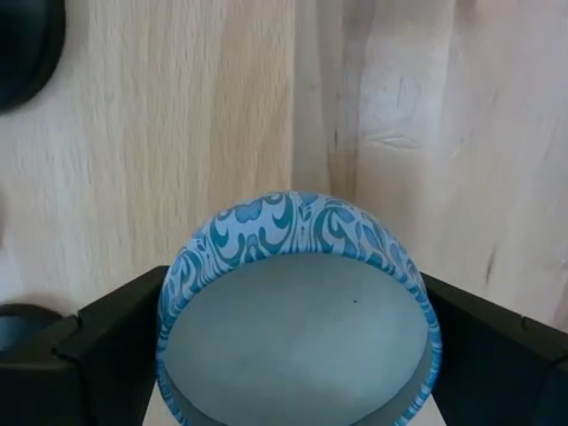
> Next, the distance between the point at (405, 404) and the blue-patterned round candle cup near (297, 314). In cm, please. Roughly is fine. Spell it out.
Three centimetres.
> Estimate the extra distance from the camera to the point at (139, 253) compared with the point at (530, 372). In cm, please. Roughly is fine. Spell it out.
Seven centimetres.
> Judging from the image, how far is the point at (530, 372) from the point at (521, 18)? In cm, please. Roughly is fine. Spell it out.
Fifteen centimetres.
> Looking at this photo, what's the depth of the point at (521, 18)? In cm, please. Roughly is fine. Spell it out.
Sixteen centimetres.
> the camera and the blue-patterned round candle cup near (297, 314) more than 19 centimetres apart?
No.
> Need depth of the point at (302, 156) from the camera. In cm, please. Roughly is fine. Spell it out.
Seventeen centimetres.
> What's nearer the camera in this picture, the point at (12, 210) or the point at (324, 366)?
The point at (324, 366).
